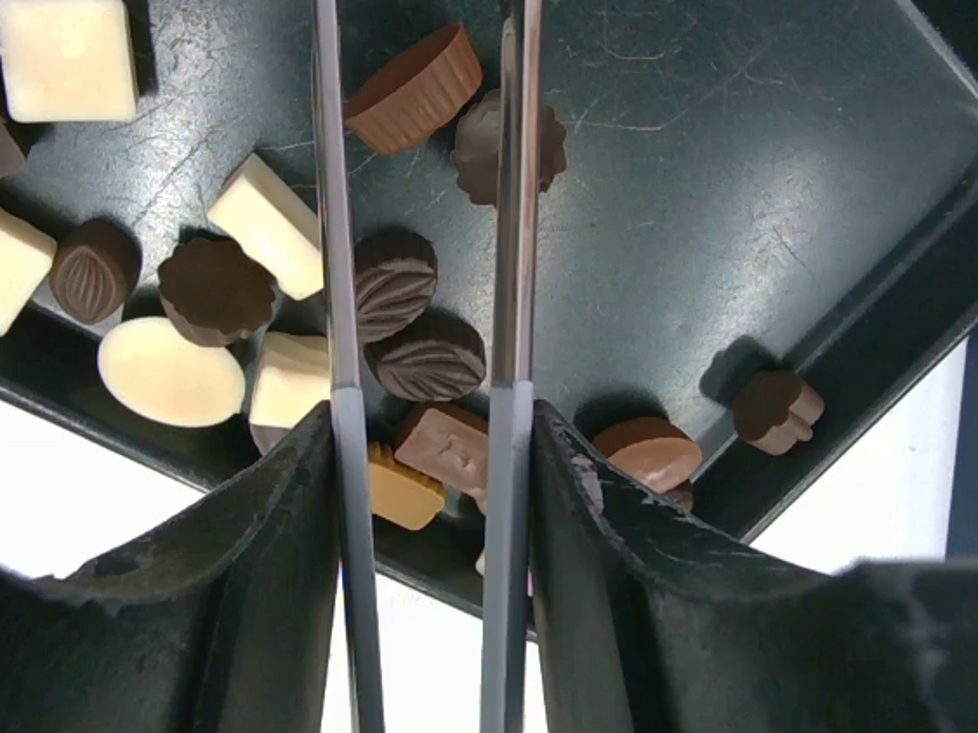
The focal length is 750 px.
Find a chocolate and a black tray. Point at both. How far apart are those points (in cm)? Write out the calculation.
Chocolate: pixel (393, 254), depth ≈ 20.4 cm
Black tray: pixel (829, 91), depth ≈ 21.4 cm
Gap in the image plane ≈ 13.3 cm
Depth gap = 21.4 - 20.4 = 1.0 cm
Straight-line distance = √(gap in the image plane² + depth gap²) = √(13.3² + 1.0²) = 13.3 cm
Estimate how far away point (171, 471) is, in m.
0.207
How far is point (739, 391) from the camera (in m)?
0.256
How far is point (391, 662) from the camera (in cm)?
28.9
